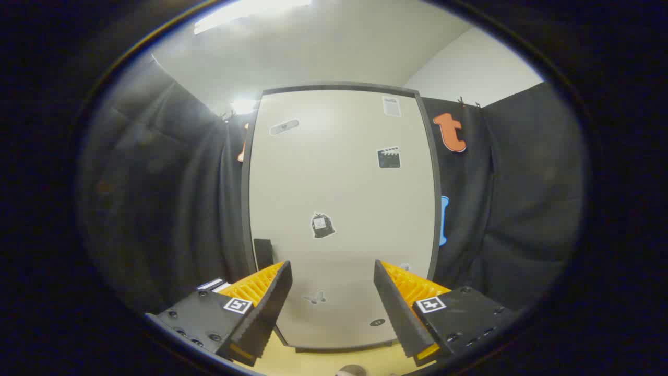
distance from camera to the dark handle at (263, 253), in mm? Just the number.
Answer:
265
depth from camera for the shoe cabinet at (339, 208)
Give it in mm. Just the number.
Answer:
288
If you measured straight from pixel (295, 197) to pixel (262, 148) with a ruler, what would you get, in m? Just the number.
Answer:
0.125
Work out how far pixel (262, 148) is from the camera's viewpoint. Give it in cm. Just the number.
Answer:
28.8
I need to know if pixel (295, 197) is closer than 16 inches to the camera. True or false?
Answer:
true
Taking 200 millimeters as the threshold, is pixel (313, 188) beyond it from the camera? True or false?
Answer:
true
